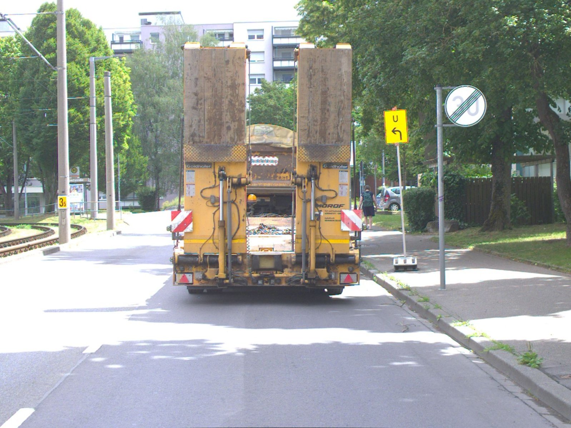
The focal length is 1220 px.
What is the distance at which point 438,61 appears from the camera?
23.9 m

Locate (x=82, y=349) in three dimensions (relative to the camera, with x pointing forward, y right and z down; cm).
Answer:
(1219, -203, 134)

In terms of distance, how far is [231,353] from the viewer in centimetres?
1162

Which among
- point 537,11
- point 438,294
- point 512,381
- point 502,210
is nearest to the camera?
point 512,381

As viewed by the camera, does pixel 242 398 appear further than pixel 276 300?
No

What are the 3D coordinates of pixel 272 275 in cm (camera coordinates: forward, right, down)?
(1617, -17, 81)

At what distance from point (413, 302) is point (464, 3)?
7885 mm

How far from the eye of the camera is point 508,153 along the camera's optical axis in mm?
33947

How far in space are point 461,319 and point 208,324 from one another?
2958 millimetres

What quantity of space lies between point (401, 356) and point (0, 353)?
387 cm

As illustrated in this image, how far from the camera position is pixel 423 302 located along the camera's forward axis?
54.3 ft

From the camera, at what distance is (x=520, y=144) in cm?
3354

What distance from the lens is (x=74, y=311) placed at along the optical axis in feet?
52.6

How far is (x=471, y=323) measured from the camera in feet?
44.8

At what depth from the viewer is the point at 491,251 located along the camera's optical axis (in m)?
27.3

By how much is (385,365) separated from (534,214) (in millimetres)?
28060

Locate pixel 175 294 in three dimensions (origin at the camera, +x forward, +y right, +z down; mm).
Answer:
(18390, -1655, 1205)

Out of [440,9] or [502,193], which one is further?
[502,193]

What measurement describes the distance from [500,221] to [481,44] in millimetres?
11373

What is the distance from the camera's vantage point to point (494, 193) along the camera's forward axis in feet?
129

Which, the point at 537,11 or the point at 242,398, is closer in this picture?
the point at 242,398

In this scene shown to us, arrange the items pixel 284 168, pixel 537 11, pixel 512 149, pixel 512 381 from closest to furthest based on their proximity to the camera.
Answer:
pixel 512 381 < pixel 537 11 < pixel 284 168 < pixel 512 149

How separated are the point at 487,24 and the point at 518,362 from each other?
13.6 m
